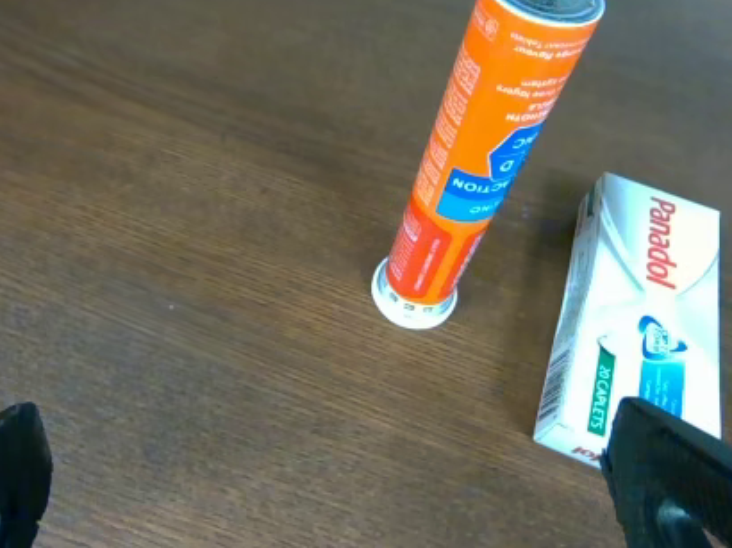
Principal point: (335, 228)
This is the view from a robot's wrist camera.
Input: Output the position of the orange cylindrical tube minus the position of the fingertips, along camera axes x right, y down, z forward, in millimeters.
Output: (47, -84, 35)
